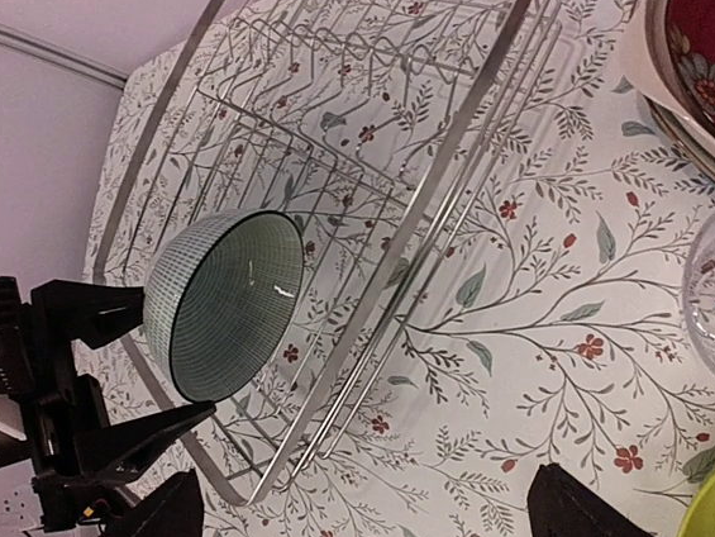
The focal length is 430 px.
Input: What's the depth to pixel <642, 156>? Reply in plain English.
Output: From where the picture was taken, pixel <642, 156> is about 22.9 centimeters away.
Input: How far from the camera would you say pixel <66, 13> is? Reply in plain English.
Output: In camera coordinates, pixel <66, 13> has a depth of 51.8 centimeters.
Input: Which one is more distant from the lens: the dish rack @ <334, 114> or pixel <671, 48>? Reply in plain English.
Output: In terms of distance to the camera, between the dish rack @ <334, 114> and pixel <671, 48> the larger belongs to the dish rack @ <334, 114>.
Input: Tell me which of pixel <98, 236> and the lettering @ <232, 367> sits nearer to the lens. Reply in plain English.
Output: I can't see the lettering here.
